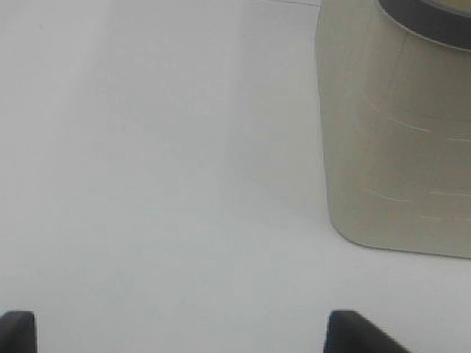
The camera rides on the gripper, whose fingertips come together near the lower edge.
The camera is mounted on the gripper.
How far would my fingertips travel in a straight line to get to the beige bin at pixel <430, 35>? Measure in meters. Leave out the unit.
0.255
